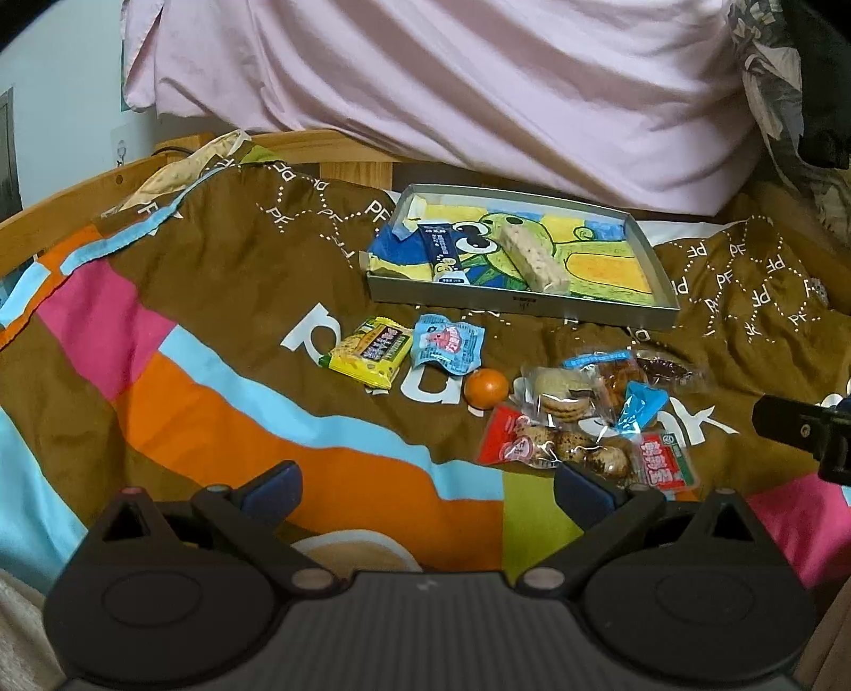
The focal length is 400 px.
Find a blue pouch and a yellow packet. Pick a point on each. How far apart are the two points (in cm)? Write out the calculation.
Blue pouch: pixel (448, 342), depth ~ 34.8 cm
Yellow packet: pixel (369, 352), depth ~ 31.6 cm
Difference in the image plane ~ 6.5 cm
Depth difference = 34.8 - 31.6 = 3.2 cm
Distance = sqrt(difference in the image plane**2 + depth difference**2) = sqrt(6.5**2 + 3.2**2) = 7.2 cm
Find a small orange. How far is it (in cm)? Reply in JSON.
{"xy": [485, 387], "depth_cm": 29.2}
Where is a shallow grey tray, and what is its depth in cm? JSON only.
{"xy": [518, 306], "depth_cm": 40.4}
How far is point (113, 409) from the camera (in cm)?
18.3
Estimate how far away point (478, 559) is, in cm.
18.5
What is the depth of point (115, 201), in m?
0.38
